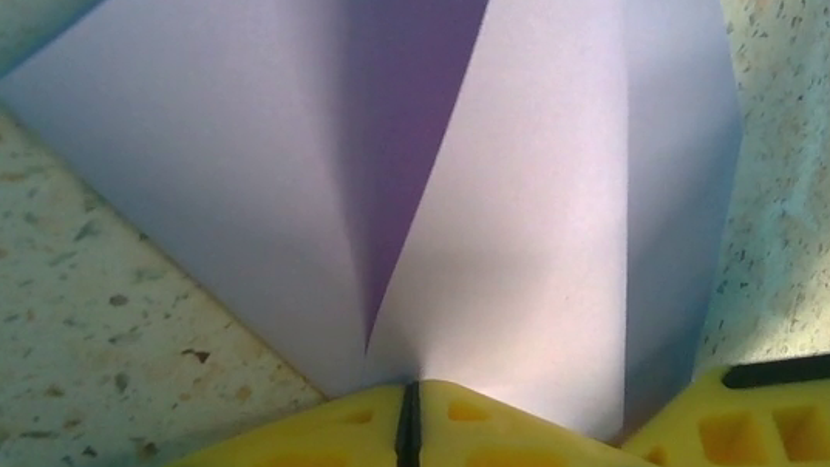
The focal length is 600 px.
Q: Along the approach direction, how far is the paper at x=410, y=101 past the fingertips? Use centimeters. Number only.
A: 0.7
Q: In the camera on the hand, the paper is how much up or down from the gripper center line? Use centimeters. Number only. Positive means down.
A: -4.8
